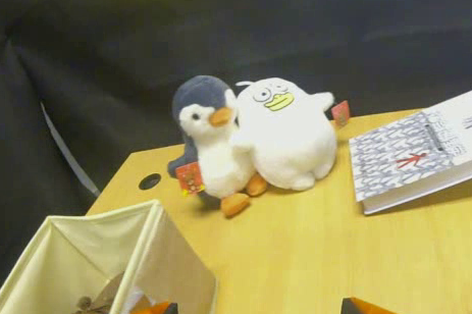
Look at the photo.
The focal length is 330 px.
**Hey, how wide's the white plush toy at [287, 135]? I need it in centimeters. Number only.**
14.8

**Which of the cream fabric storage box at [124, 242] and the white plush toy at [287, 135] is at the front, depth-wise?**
cream fabric storage box

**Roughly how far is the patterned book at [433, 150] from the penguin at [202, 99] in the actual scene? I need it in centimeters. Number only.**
33.5

